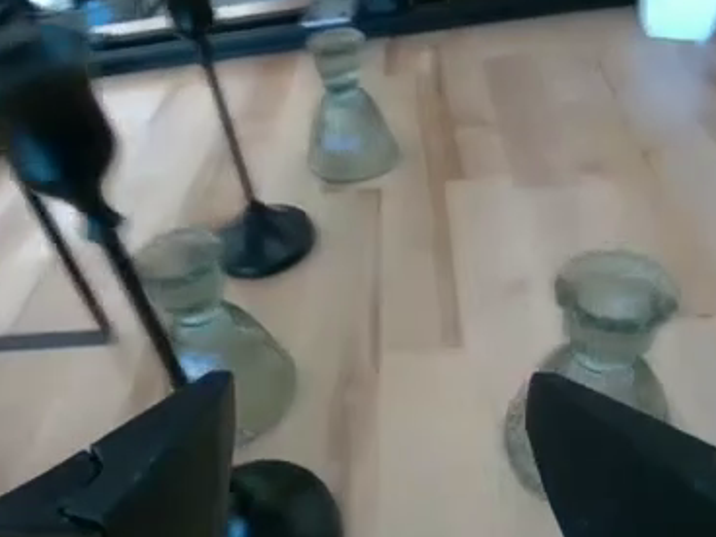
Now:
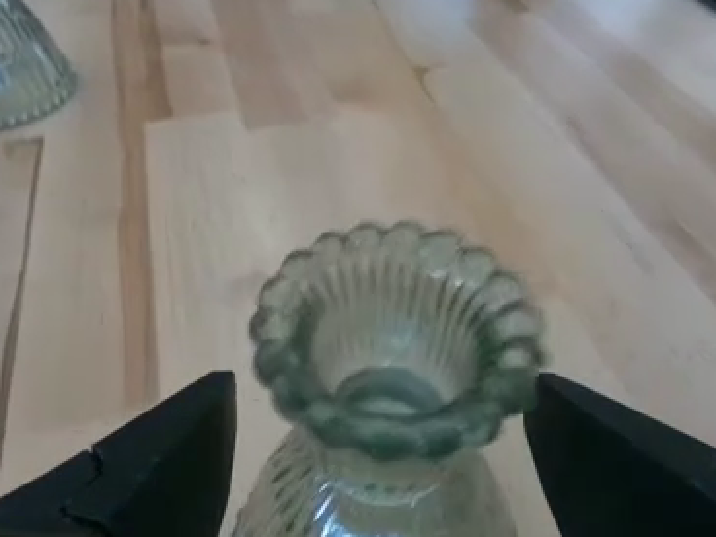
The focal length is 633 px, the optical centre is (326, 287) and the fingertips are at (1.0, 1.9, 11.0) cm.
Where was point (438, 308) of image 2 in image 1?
[636, 290]
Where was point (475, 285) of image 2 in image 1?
[652, 279]
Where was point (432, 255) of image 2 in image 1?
[635, 266]
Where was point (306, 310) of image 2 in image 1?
[579, 283]
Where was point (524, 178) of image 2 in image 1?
out of view
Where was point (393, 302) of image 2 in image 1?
[616, 286]
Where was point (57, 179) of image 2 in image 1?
[392, 215]
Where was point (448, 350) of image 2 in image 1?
[640, 308]
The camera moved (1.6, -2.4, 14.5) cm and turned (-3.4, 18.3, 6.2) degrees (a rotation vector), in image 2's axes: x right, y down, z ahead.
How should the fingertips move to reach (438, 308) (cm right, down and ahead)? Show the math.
In image 1: (636, 290)
Lens distortion: small
Without the rotation = (636, 290) rotated by (3.4, -18.3, -6.2) degrees = (410, 234)
Parallax in y = 234 − 308 = -74 px
Pixels from centre = 234 − 287 = -53 px
Depth = (focal length × move down − pixels from centre × move ahead) ÷ parallax = (633 × (-2.4) − (-53) × 14.5) ÷ (-74) = (-1519.2 − (-768.5)) ÷ (-74) = -750.7 ÷ (-74) = 10.1 cm
Right of the camera = (x − centre x) × depth ÷ focal length = (438 − 326) × 10.1 ÷ 633 = 1.8 cm
Down from the camera = (y − centre y) × depth ÷ focal length = (308 − 287) × 10.1 ÷ 633 = 0.3 cm
From the fingertips = (right, down, depth) − fingertips = (1.8, 0.3, 10.1) − (1.0, 1.9, 11.0) = (0.8, -1.6, -0.9) cm
Would closing now pinch that exact spot? maybe
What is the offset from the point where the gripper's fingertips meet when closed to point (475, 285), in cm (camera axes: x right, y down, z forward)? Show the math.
In image 1: (652, 279)
Lens distortion: small
Without the rotation = (652, 279) rotated by (3.4, -18.3, -6.2) degrees = (422, 222)
Parallax in y = 222 − 285 = -63 px
Pixels from centre = 222 − 287 = -65 px
Depth = (focal length × move down − pixels from centre × move ahead) ÷ parallax = (633 × (-2.4) − (-65) × 14.5) ÷ (-63) = (-1519.2 − (-942.5)) ÷ (-63) = -576.7 ÷ (-63) = 9.2 cm
Right of the camera = (x − centre x) × depth ÷ focal length = (475 − 326) × 9.2 ÷ 633 = 2.2 cm
Down from the camera = (y − centre y) × depth ÷ focal length = (285 − 287) × 9.2 ÷ 633 = 0.0 cm
From the fingertips = (right, down, depth) − fingertips = (2.2, 0.0, 9.2) − (1.0, 1.9, 11.0) = (1.2, -1.9, -1.8) cm
Would closing now pinch that exact spot? no
